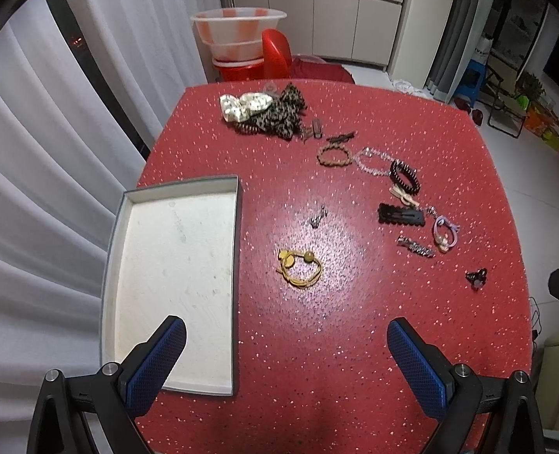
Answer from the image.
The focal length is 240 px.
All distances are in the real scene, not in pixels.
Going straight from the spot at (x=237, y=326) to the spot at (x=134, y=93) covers 67 cm.
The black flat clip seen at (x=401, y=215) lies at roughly 33 cm from the camera.
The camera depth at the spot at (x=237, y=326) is 28 cm.
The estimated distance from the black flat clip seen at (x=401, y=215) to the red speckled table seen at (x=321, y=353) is 23 cm.
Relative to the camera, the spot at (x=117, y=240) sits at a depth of 32 cm.
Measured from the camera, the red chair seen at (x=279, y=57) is 70 cm away.
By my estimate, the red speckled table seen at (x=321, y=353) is 26 cm from the camera.
